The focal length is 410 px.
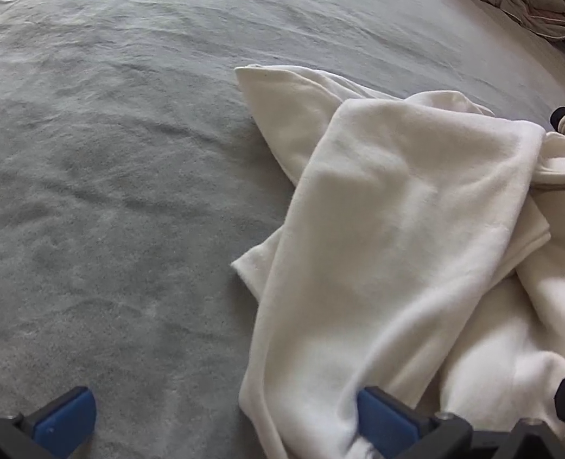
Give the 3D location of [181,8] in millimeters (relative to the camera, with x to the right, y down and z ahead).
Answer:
(-81, -202, 318)

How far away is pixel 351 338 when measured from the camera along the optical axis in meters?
0.146

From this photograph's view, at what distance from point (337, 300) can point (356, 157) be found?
0.068 metres

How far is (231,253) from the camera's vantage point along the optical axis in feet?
0.604

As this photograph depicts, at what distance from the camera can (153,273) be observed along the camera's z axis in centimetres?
16.8

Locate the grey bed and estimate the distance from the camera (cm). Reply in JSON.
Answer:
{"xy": [40, 157], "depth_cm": 18.7}

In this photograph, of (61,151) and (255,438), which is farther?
(61,151)

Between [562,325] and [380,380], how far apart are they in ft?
0.314

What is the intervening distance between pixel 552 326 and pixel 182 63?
0.272m

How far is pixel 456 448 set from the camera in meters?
0.076

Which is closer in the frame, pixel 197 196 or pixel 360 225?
pixel 360 225

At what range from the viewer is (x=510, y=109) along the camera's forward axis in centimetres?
38.9

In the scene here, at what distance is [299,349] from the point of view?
0.141 meters

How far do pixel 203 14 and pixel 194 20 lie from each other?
0.61 inches

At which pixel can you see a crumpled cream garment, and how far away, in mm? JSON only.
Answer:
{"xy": [409, 250], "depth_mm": 166}

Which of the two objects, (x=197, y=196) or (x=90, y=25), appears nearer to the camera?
(x=197, y=196)

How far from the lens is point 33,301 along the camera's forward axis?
0.470 ft

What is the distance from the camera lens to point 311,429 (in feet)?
0.415

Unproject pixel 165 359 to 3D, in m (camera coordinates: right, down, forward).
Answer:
(-0.045, 0.050, 0.147)
